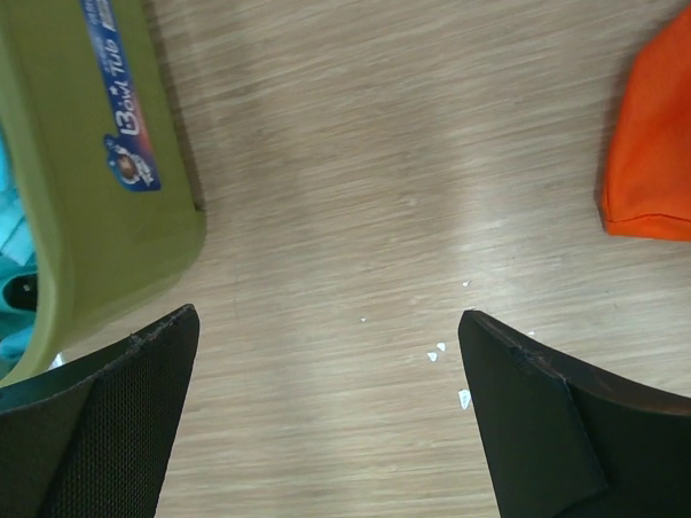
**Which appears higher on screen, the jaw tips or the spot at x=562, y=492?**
the jaw tips

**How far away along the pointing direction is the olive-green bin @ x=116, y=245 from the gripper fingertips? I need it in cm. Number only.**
7.9

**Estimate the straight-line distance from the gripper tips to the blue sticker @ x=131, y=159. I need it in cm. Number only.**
18.2

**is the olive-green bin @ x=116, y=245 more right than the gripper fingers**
no

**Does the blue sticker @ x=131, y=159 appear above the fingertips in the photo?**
yes

